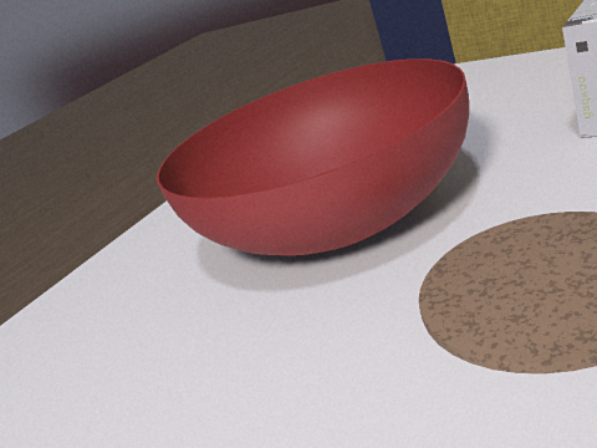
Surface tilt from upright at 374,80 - 7 degrees
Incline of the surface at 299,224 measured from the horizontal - 69 degrees
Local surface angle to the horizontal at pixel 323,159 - 36 degrees
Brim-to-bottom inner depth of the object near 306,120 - 45 mm
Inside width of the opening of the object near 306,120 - 147 mm
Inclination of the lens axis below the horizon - 24 degrees
